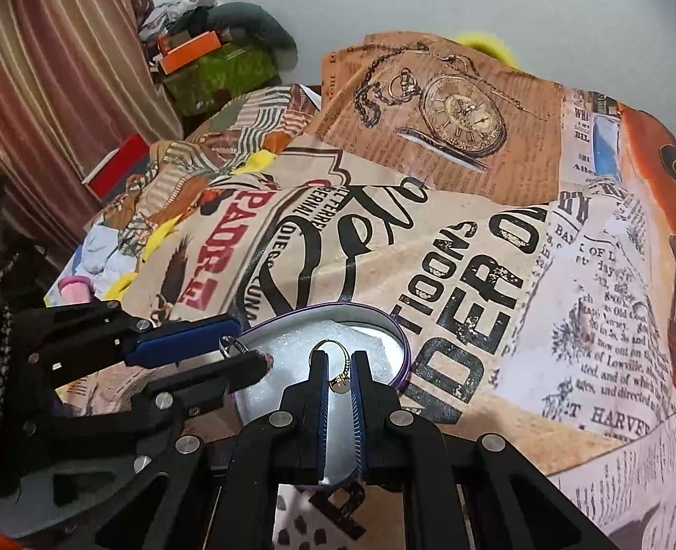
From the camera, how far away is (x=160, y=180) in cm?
66.1

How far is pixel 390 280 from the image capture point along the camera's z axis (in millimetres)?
195

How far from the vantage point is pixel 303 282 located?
0.662 feet

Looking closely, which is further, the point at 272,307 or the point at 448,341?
the point at 272,307

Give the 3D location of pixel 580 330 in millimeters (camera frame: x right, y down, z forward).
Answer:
(158, 33, 144)

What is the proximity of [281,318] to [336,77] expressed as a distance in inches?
15.89

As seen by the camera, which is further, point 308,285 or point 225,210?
point 225,210

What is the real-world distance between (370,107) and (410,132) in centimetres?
6.7

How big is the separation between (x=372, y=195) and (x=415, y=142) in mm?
129

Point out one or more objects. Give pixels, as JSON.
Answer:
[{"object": "thin gold ring", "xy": [338, 364]}, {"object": "silver ring", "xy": [231, 344]}]

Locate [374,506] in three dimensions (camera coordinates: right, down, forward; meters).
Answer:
(0.020, 0.120, 0.120)

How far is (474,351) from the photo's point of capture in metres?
0.160

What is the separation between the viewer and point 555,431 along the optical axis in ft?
0.368

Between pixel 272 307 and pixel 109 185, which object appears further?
pixel 109 185

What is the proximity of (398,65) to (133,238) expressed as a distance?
63.5cm

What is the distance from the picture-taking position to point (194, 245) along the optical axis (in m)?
0.240

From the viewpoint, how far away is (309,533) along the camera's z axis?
0.370 feet

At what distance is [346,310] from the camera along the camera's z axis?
0.167 m
